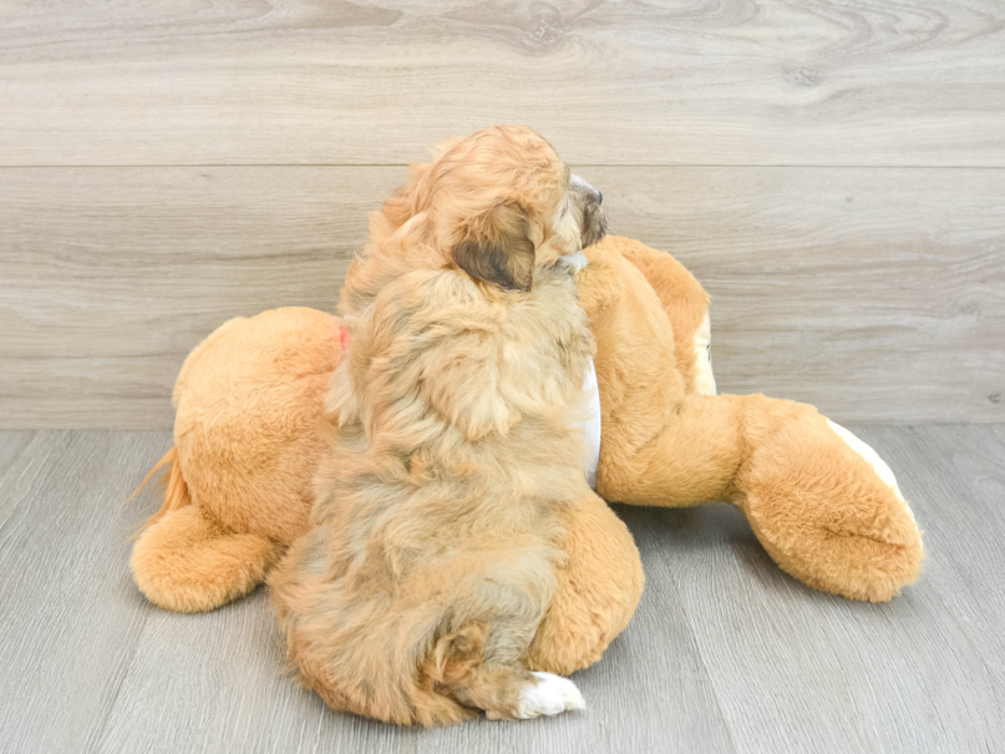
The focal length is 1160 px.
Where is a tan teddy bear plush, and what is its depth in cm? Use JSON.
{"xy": [636, 461], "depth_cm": 59.6}
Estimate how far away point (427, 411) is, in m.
0.51
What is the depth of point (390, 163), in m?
0.68
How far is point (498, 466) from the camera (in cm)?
51.3
